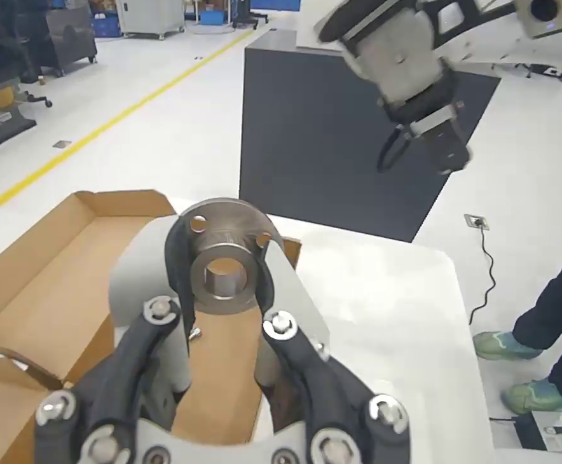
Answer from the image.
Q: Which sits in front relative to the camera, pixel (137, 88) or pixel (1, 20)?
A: Pixel (1, 20).
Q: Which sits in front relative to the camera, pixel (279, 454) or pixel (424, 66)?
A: Pixel (279, 454).
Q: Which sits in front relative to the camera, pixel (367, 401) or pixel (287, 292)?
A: Pixel (367, 401).
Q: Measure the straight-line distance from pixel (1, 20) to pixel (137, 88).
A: 1316 mm.
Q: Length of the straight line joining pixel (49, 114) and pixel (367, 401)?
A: 3528 mm.
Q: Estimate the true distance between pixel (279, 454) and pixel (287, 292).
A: 49 mm.
